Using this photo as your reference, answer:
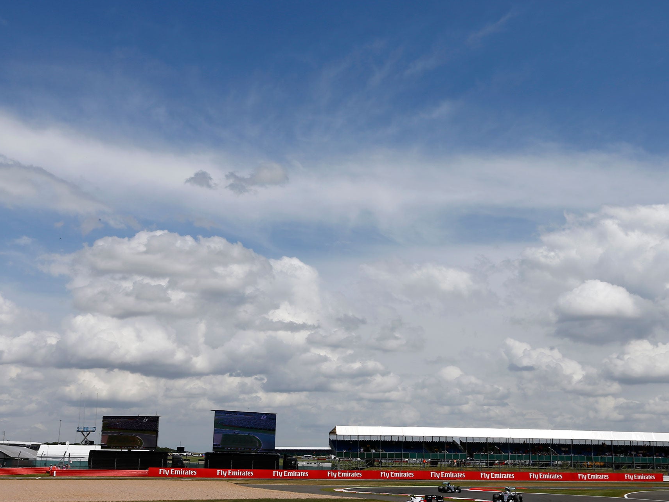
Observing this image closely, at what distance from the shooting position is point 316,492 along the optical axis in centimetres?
5570

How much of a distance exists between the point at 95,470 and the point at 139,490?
2663cm

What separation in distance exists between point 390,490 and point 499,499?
55.6 feet

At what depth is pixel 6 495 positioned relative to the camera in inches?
1796

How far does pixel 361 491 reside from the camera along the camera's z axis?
2293 inches

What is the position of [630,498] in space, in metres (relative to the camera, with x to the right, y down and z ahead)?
(23.67, 19.85, 53.10)

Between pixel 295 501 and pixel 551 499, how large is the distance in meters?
20.3

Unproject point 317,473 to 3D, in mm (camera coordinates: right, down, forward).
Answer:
(-2074, 26474, 78117)

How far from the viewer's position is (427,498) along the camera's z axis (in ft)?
119

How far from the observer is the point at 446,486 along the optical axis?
162 ft

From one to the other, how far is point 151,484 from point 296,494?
59.4ft

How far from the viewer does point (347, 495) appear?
51.8 metres

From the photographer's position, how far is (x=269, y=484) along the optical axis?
6756 centimetres

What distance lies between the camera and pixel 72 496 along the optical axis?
45.8 m

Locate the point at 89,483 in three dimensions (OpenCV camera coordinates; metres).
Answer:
(-23.25, 22.03, 61.96)

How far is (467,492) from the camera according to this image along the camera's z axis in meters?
57.1

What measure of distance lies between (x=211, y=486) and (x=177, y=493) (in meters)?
10.9

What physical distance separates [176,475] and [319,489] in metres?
25.0
